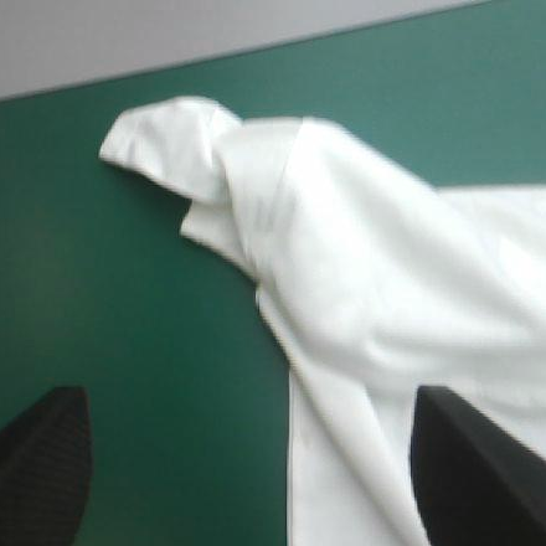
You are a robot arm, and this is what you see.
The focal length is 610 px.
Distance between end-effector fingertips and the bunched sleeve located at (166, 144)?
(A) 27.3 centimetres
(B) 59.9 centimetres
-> (A)
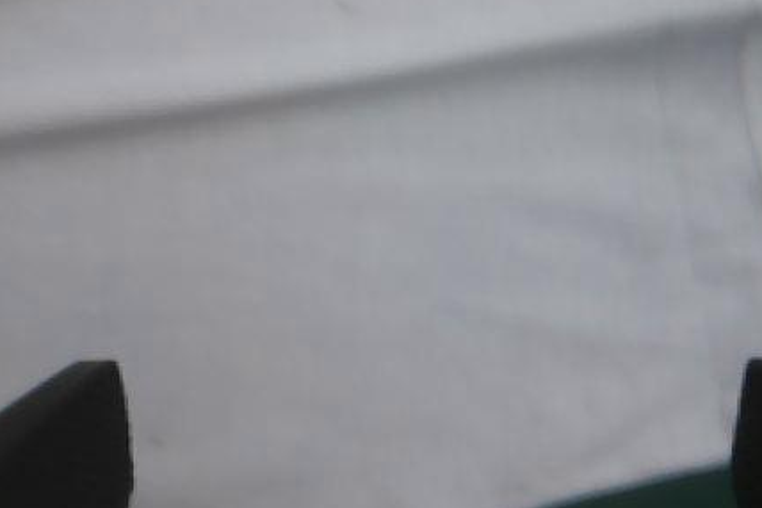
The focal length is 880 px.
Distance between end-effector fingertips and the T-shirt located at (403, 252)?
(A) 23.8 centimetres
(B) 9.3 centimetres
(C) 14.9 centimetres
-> (C)
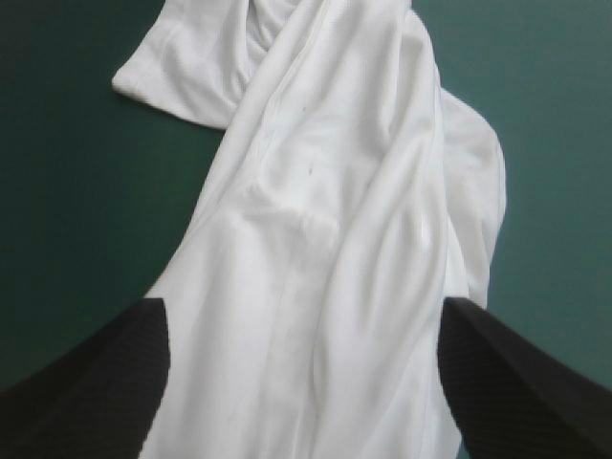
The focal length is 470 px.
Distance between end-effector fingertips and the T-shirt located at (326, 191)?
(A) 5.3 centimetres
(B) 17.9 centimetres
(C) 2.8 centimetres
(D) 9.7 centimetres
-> (B)
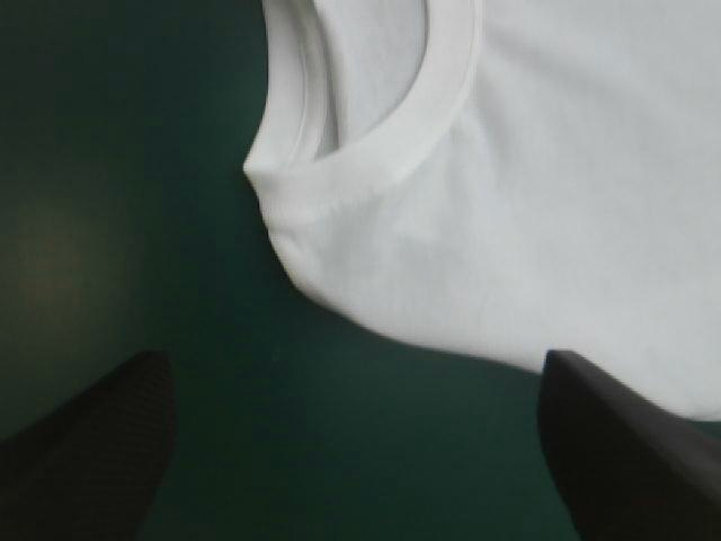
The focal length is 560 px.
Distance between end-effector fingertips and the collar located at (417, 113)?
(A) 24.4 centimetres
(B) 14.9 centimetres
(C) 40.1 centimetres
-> (B)
